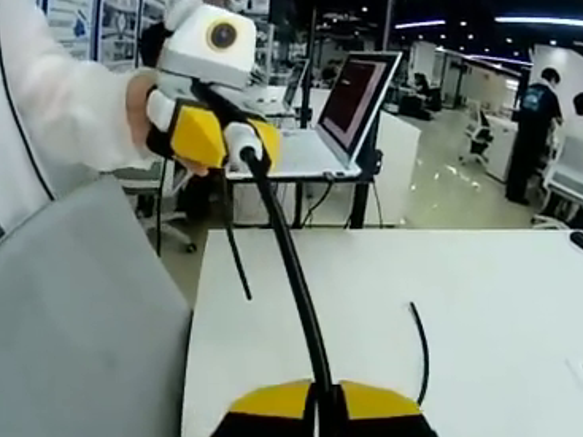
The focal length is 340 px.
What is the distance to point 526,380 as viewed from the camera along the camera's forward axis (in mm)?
350

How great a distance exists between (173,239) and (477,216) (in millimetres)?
2489

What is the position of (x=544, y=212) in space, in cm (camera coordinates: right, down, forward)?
(248.9, -9.4, 263.5)

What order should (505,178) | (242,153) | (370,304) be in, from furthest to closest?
(505,178) > (370,304) > (242,153)

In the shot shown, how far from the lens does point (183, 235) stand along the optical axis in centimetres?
206.9

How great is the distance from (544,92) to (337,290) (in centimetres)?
341.8

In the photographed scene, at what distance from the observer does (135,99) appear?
269 mm

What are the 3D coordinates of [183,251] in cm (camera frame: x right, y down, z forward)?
(-67.2, 19.9, 199.1)

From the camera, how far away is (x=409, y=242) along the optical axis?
0.698 meters

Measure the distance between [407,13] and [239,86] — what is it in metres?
5.823

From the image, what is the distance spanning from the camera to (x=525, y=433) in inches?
10.84

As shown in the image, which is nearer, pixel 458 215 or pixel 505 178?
pixel 458 215

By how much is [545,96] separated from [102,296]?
372.9 cm

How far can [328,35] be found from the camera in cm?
473.1

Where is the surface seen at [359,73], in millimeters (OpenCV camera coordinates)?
(145, -326, 690)

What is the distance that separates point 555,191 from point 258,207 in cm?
243.9

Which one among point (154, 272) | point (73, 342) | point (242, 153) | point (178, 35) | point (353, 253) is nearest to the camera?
point (242, 153)

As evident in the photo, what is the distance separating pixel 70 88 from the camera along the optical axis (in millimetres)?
268

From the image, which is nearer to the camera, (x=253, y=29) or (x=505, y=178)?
(x=253, y=29)

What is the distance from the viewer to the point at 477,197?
3094 mm

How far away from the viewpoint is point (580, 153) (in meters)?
1.940

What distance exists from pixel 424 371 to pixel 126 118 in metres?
0.457

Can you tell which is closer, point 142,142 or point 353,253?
point 142,142
